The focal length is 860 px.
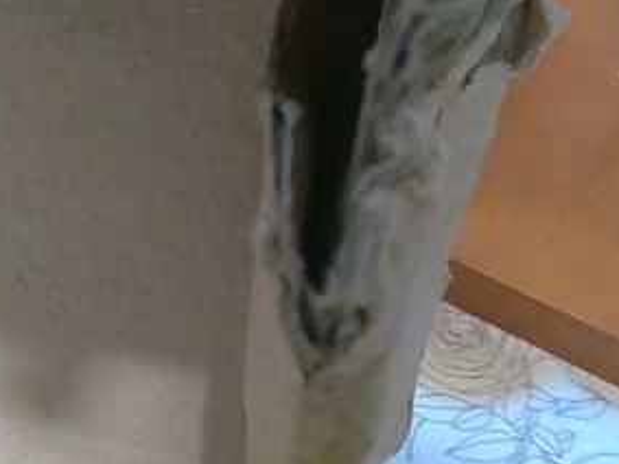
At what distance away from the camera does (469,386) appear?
216 millimetres

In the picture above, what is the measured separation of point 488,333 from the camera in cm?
22.6

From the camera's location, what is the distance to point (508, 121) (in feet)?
0.821

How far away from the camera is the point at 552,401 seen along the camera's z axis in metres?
0.215

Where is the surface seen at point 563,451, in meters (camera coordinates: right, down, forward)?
(0.061, 0.053, 0.207)

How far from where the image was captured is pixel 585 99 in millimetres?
259

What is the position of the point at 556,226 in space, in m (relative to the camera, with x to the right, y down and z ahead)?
(0.065, -0.001, 0.228)

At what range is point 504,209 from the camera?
0.755 ft

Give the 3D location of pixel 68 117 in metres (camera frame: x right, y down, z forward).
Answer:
(-0.026, -0.012, 0.091)

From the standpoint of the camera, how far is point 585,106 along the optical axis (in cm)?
25.7

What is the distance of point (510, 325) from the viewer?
224mm

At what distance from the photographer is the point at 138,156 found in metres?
0.093
